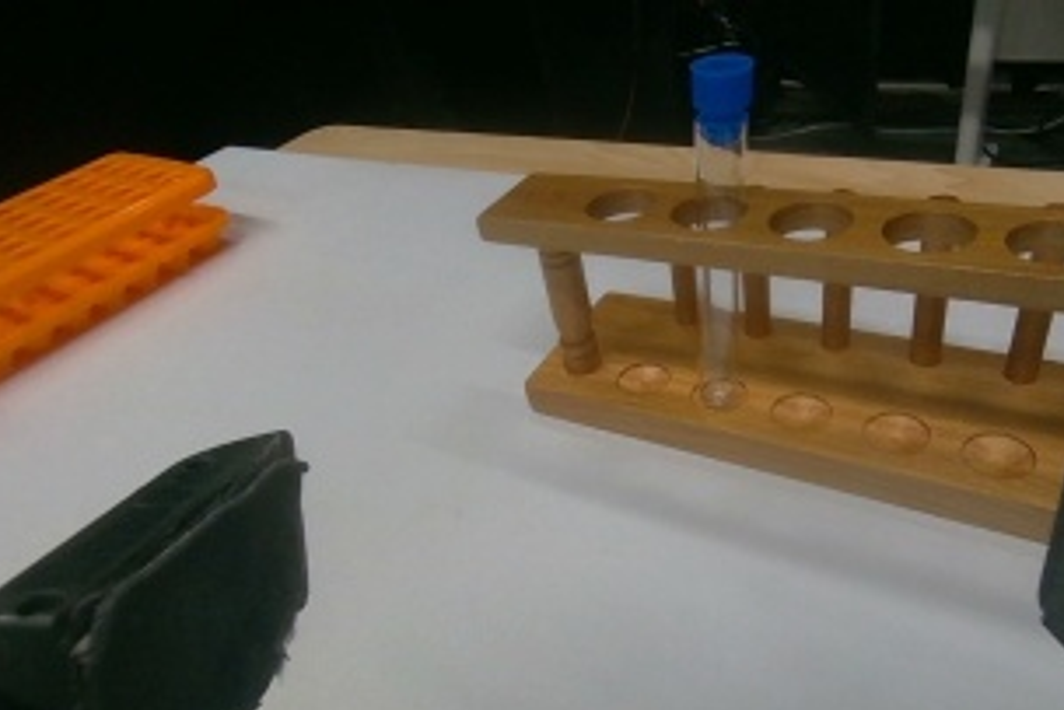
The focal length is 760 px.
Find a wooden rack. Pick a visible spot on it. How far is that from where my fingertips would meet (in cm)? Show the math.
Where the fingertips would meet: at (653, 463), depth ≈ 11.2 cm
Wooden rack: at (922, 424), depth ≈ 24.0 cm
Forward = object depth − fingertip depth = 24.0 − 11.2 = 12.8 cm
Right of the fingertips ≈ 9.5 cm
Down from the fingertips ≈ -0.5 cm
Straight-line distance = √(forward² + right² + down²) = √(12.8² + 9.5² + (-0.5)²) = 15.9 cm
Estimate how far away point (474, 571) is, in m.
0.246
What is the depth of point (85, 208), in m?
0.444
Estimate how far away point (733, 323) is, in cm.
24.8
